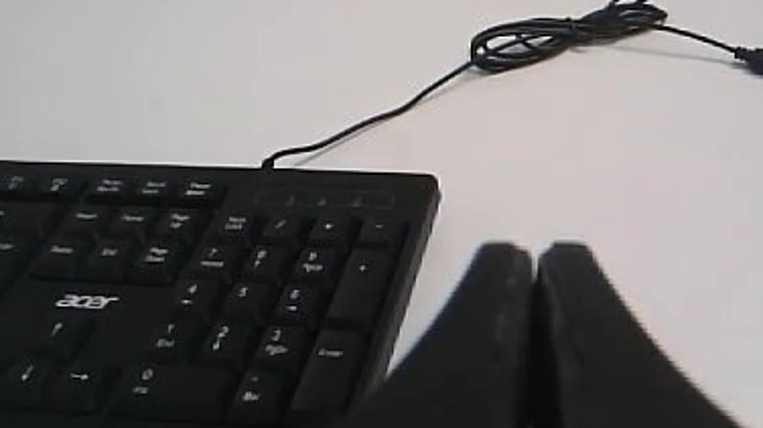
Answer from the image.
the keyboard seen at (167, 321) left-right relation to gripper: Left
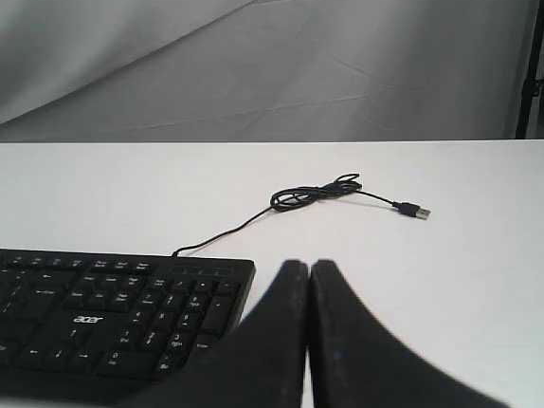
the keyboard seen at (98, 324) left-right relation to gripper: Left
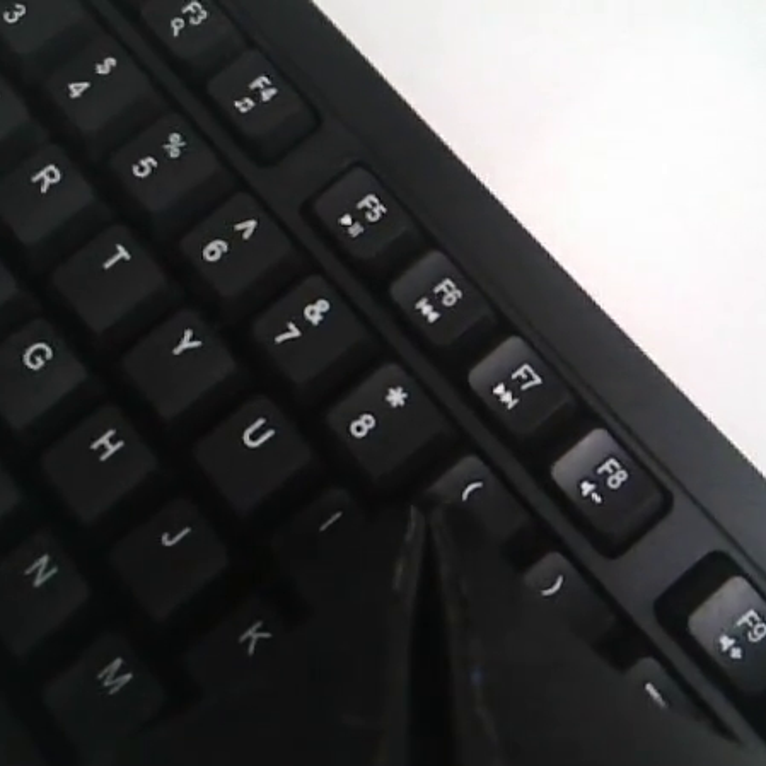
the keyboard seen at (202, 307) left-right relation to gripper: Left
